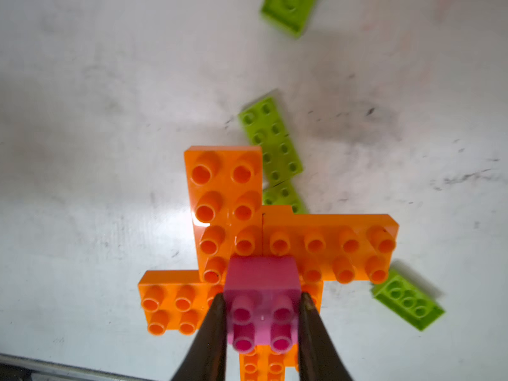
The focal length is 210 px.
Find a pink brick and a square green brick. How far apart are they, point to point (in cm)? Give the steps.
Pink brick: pixel (262, 291), depth ≈ 8.8 cm
Square green brick: pixel (288, 13), depth ≈ 15.9 cm
Difference across the image ≈ 16.1 cm
Depth difference = 15.9 − 8.8 = 7.1 cm
Distance = √(difference across the image² + depth difference²) = √(16.1² + 7.1²) = 17.6 cm
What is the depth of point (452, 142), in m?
0.184
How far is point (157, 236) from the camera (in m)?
0.219
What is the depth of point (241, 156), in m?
0.090
